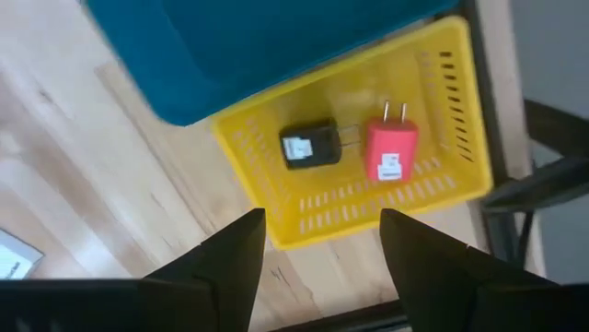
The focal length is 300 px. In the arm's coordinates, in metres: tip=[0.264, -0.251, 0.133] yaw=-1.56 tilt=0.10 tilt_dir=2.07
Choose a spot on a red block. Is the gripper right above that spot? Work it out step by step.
Red block: at (391, 153)
Where the gripper would land: (325, 134)
Error right in the image ≈ 0.047 m
Error up in the image ≈ -0.014 m
Image right, in the arm's axes = (cos(yaw), sin(yaw)) = (cos(-1.56), sin(-1.56)) = (0.011, -1.000)
Image up, in the arm's axes = (-sin(yaw), cos(yaw)) = (1.000, 0.011)
Move = error right × image right + error up × image up = 0.047 × (0.011, -1.000) + (-0.014) × (1.000, 0.011) = (-0.013, -0.047) m
Target = tip + move = (0.264, -0.251) + (-0.013, -0.047) = (0.251, -0.298) m
Distance to move = √((-0.013)² + (-0.047)²) = 0.049 m
Lined up (within 0.02 m)? 0.049 ≥ 0.02, so no
